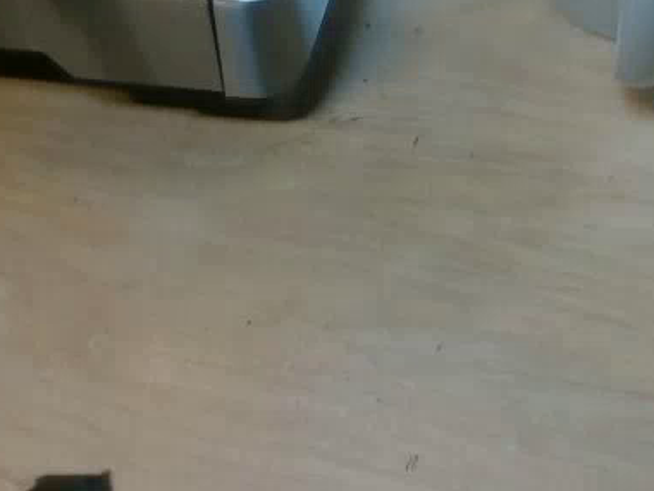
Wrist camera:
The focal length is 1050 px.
**point x=333, y=6 vs point x=174, y=367, which is further away**
point x=333, y=6

**Looking at this photo, what's the depth of point x=637, y=31 in centimeters?**
31.2 cm

**In the actual world, point x=283, y=219 is how far from point x=143, y=185 in centimeters?**
5.3 cm

